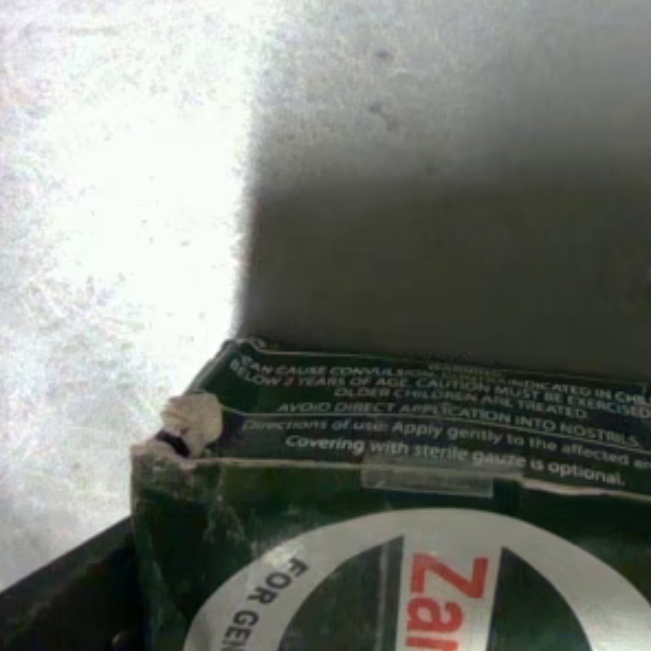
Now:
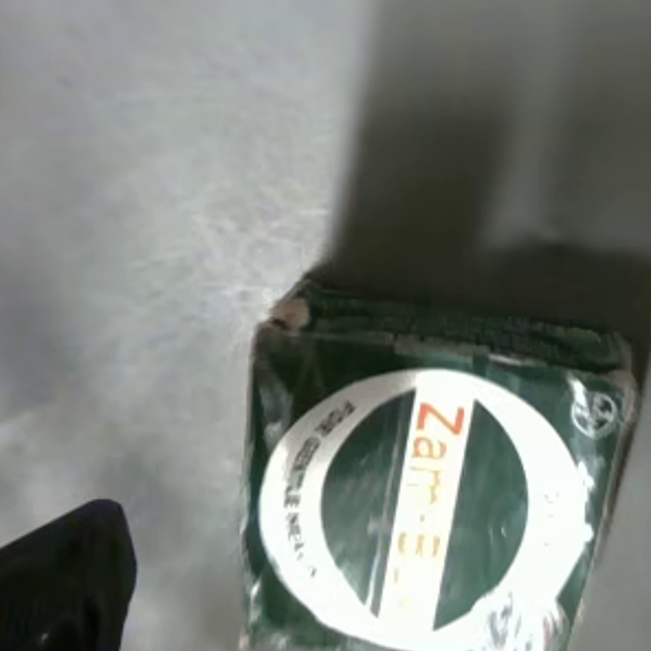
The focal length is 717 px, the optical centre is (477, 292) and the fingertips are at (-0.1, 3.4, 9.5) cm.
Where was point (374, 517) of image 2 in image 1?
out of view
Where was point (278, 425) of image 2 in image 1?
[176, 603]
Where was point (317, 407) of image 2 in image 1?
[246, 571]
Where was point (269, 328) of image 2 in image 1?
[154, 455]
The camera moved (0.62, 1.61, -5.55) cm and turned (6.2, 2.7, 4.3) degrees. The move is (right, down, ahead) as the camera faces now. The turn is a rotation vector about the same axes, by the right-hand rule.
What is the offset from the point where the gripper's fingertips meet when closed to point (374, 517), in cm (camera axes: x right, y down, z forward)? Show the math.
Same point in image 1: out of view, so can't triangulate
Estimated depth: about 11.9 cm
Right of the camera = (x - centre x) * depth / focal length = (374 - 477) * 11.9 / 717 = -1.7 cm
Down from the camera = (y - centre y) * depth / focal length = (517 - 292) * 11.9 / 717 = 3.7 cm
Offset = (right, down, depth) - fingertips = (-1.7, 3.7, 11.9) - (-0.1, 3.4, 9.5) = (-1.6, 0.3, 2.4) cm
If I closed now, would that point be between the fingertips? no
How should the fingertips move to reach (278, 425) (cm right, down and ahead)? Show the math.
Same point in image 1: (176, 603)
Lens distortion: small
With the camera's turn undone = (176, 603) rotated by (-6.2, -2.7, -4.3) degrees = (146, 734)
Parallax in y = 734 - 425 = 309 px
Pixels from centre = 734 - 292 = 442 px
Depth = (focal length * move down - pixels from centre * move ahead) / parallax = (717 * 1.61 - 442 * (-5.55)) / 309 = (1154.37 - (-2453.1)) / 309 = 3607.47 / 309 = 11.7 cm
Right of the camera = (x - centre x) * depth / focal length = (278 - 477) * 11.7 / 717 = -3.2 cm
Down from the camera = (y - centre y) * depth / focal length = (425 - 292) * 11.7 / 717 = 2.2 cm
Offset = (right, down, depth) - fingertips = (-3.2, 2.2, 11.7) - (-0.1, 3.4, 9.5) = (-3.1, -1.2, 2.2) cm
If I closed now, would that point be between the fingertips? no
